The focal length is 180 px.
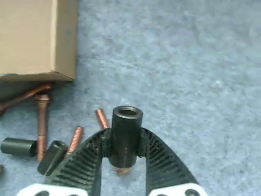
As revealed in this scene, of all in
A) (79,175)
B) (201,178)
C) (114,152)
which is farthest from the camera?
(201,178)

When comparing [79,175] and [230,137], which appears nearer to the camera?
[79,175]

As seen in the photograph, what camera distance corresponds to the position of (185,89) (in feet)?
0.676

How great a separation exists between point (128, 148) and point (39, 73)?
11.3 centimetres

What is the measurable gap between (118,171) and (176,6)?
0.647 ft

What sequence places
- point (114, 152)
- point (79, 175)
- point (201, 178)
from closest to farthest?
point (79, 175), point (114, 152), point (201, 178)

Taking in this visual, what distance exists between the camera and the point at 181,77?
0.207m

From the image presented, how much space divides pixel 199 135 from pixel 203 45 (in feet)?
0.326

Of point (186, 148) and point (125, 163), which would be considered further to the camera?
point (186, 148)

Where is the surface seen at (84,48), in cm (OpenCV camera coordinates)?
(-6.0, -5.9, 21.6)

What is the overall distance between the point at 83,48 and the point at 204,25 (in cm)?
14.1

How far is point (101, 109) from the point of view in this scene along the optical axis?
20.7cm

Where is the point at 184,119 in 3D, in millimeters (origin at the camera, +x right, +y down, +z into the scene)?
(54, 24, 204)

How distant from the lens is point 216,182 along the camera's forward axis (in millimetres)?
199

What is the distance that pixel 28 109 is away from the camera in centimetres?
21.6

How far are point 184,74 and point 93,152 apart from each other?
0.475ft

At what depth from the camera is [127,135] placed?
10.9 centimetres

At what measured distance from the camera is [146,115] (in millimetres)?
207

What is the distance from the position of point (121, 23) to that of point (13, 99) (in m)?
0.151

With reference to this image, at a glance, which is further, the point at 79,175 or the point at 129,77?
the point at 129,77

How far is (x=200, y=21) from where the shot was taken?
0.210 m

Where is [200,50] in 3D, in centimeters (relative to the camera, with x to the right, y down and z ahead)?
(7.3, -5.4, 20.8)

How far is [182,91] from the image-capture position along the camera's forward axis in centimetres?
20.6
